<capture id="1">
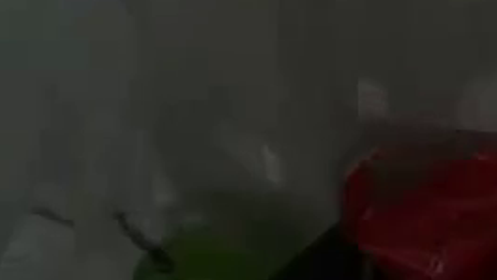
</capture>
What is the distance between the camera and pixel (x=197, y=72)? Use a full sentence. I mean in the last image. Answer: The range from the camera to pixel (x=197, y=72) is 9.0 centimeters.
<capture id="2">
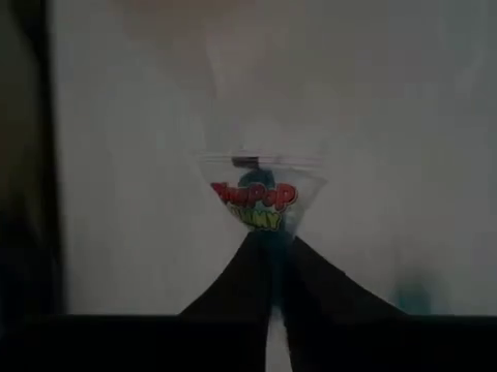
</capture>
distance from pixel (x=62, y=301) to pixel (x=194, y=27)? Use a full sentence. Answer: The real-world distance between pixel (x=62, y=301) and pixel (x=194, y=27) is approximately 20.8 centimeters.
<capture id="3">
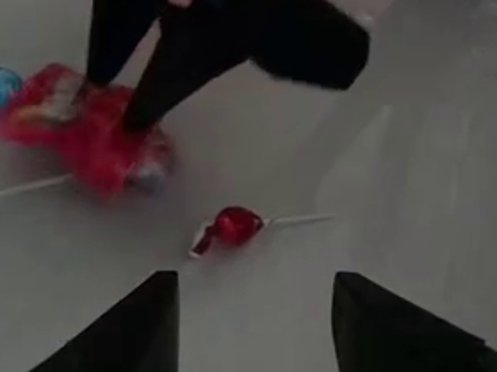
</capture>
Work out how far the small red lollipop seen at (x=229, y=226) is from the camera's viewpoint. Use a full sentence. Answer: In this image, the depth of the small red lollipop seen at (x=229, y=226) is roughly 27.7 centimeters.
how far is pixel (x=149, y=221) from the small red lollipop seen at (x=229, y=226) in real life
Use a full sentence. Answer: The vector from the small red lollipop seen at (x=229, y=226) to pixel (x=149, y=221) has a length of 4.0 centimeters.
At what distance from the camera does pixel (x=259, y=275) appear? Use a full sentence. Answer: The z-distance from the camera to pixel (x=259, y=275) is 28.4 centimeters.
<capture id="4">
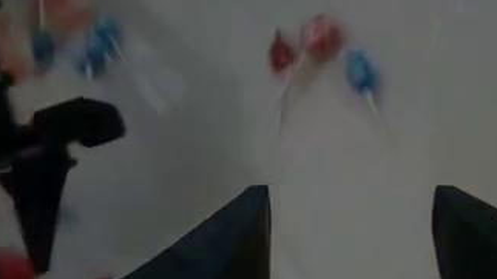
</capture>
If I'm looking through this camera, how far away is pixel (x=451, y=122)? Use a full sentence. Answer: The estimated depth of pixel (x=451, y=122) from the camera is 32.3 centimeters.
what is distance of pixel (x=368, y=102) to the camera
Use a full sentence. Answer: As far as I can tell, pixel (x=368, y=102) is 35.7 centimeters from the camera.
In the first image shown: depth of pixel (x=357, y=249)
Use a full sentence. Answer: Looking through the camera, pixel (x=357, y=249) is about 8.8 centimeters away.
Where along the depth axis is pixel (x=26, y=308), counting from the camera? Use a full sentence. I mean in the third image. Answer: Seen from the camera, pixel (x=26, y=308) lies at a depth of 23.7 centimeters.
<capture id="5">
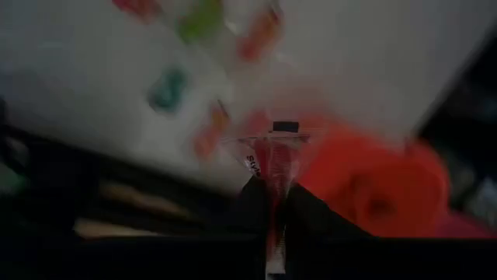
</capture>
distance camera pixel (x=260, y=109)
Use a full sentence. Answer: From where the picture was taken, pixel (x=260, y=109) is about 26.0 centimeters away.
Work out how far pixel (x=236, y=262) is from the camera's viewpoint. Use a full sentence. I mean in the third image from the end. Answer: Pixel (x=236, y=262) sits 28.4 centimeters from the camera.
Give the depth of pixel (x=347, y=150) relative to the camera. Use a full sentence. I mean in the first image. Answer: The estimated depth of pixel (x=347, y=150) from the camera is 8.9 centimeters.
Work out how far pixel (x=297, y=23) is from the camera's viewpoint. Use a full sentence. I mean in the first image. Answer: The estimated depth of pixel (x=297, y=23) from the camera is 8.3 centimeters.
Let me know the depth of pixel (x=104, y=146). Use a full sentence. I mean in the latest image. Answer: The range from the camera to pixel (x=104, y=146) is 24.3 centimeters.
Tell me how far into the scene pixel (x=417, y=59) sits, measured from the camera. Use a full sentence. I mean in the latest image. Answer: Relative to the camera, pixel (x=417, y=59) sits at a depth of 27.3 centimeters.
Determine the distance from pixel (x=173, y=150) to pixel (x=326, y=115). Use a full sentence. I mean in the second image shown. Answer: Pixel (x=326, y=115) lies at a distance from pixel (x=173, y=150) of about 10.1 centimeters.
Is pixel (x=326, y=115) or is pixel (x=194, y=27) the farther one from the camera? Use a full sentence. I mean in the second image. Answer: Of pixel (x=326, y=115) and pixel (x=194, y=27), the more distant from the viewpoint is pixel (x=194, y=27).
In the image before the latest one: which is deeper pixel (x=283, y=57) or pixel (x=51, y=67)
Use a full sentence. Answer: When pixel (x=283, y=57) and pixel (x=51, y=67) are compared by camera distance, the farther is pixel (x=51, y=67).
